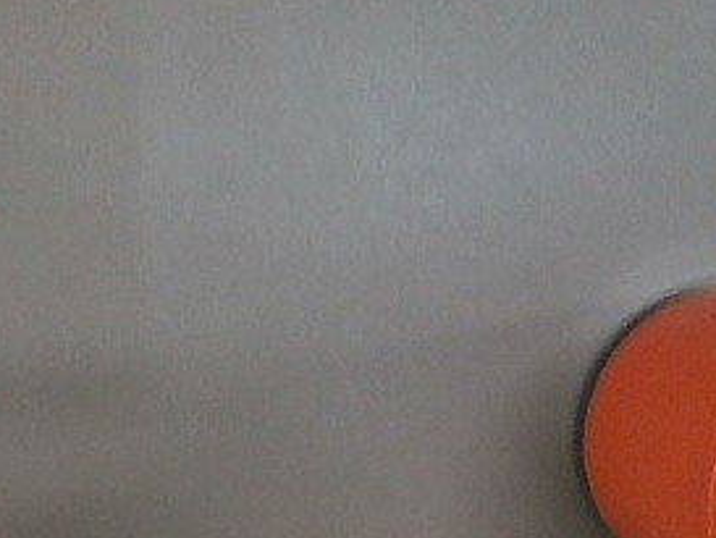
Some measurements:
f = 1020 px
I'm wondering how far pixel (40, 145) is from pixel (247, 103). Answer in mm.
123 millimeters.
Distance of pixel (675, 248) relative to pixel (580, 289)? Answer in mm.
61 millimeters.
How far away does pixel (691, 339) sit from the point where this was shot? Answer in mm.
557 millimeters.
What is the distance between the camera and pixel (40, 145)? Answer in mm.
585 millimeters.
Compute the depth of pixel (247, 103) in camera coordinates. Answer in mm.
600 millimeters.
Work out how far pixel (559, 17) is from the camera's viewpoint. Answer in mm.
620 millimeters.
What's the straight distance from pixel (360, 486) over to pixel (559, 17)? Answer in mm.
299 millimeters.
